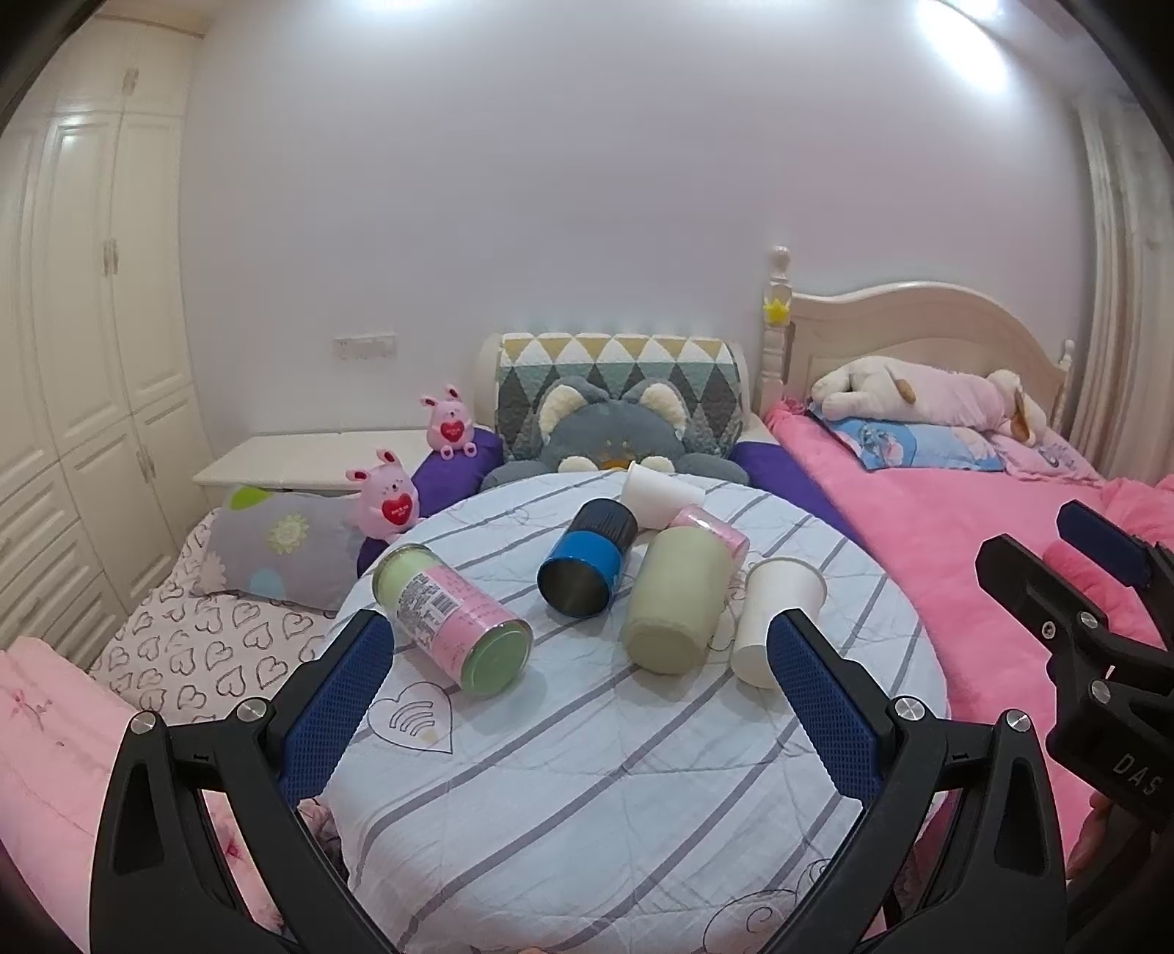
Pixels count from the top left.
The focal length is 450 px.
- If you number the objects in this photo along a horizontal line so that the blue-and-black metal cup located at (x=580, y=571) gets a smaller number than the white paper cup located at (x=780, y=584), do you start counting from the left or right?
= left
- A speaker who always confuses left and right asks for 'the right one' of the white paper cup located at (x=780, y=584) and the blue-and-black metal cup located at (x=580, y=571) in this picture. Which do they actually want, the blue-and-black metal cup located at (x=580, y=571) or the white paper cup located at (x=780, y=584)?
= the blue-and-black metal cup
